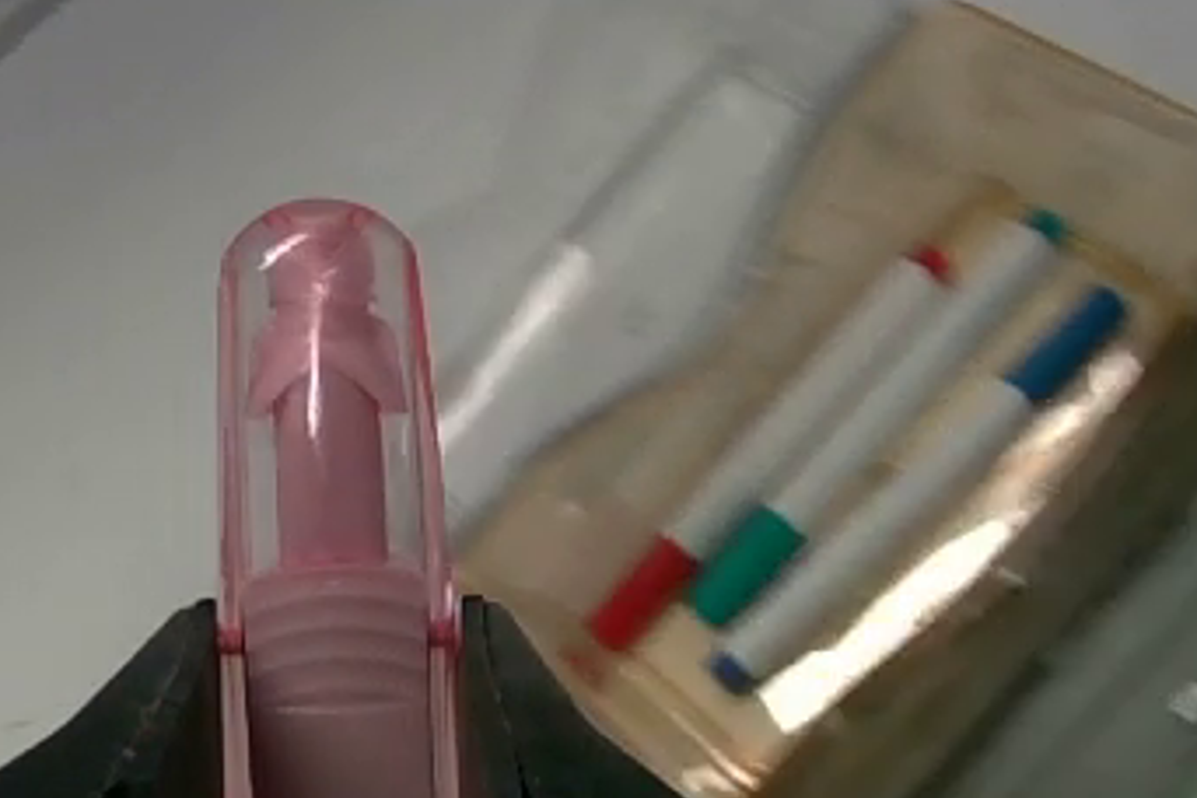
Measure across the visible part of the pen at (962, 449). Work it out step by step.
Actual span ≈ 12.1 cm
Opposite edges: (718, 680), (1121, 301)
Span in the image = √((1121 - 718)² + (680 - 301)²) = 553 px
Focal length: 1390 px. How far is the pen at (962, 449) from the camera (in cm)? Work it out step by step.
Distance = focal length × actual span / span in the image = 1390 × 12.1 / 553 = 30.4 cm
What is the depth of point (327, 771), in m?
0.14
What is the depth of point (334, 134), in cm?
43.5
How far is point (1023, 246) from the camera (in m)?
0.31
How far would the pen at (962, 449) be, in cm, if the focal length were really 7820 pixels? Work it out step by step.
Distance = focal length × actual span / span in the image = 7820 × 12.1 / 553 = 171.1 cm
